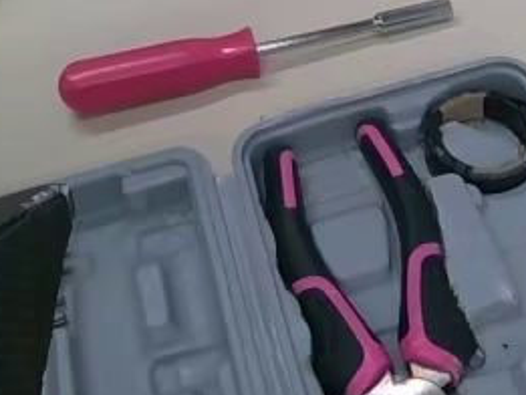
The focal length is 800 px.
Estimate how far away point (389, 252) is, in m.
0.272
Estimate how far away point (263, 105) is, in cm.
33.5
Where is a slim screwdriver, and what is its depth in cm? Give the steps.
Pixel: (154, 73)
Endpoints: (59, 94), (451, 10)
Apparent size = sqrt((451 - 59)^2 + (94 - 10)^2) = 401 px
Actual size: about 17.4 cm
Depth = focal length * actual size / apparent size = 800 * 17.4 / 401 = 34.7 cm
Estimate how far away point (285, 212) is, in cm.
27.9
